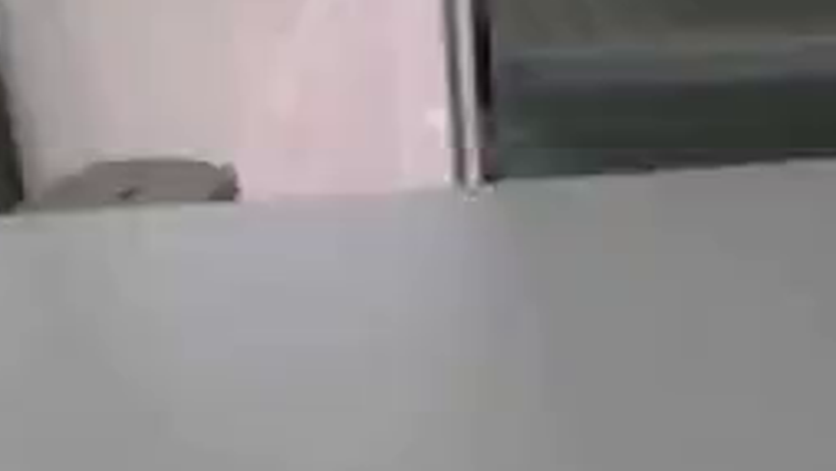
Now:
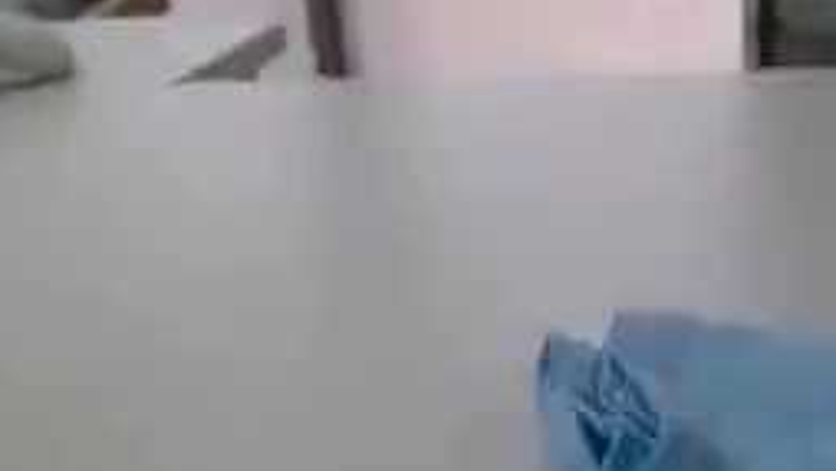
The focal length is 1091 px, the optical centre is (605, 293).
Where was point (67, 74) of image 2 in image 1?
out of view
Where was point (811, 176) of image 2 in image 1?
[585, 316]
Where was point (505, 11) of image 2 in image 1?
[189, 56]
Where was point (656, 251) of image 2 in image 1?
[456, 428]
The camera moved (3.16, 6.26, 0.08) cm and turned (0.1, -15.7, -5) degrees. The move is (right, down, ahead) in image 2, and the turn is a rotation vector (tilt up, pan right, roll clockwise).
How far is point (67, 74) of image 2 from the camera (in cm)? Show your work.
In image 1: out of view, so can't triangulate
Depth by eye ≈ 67.4 cm
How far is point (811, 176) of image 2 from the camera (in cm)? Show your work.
In image 1: (585, 316)
Lens distortion: small
With the camera's turn undone = (585, 316) rotated by (-0.1, 15.7, 5) degrees = (888, 330)
Disparity in y = 330 − 176 = 154 px
Pixels from centre = 330 − 293 = 37 px
Depth = (focal length × move down − pixels from centre × move ahead) ÷ disparity = (1091 × 6.26 − 37 × 0.08) ÷ 154 = (6829.66 − 2.96) ÷ 154 = 6826.7 ÷ 154 = 44.3 cm
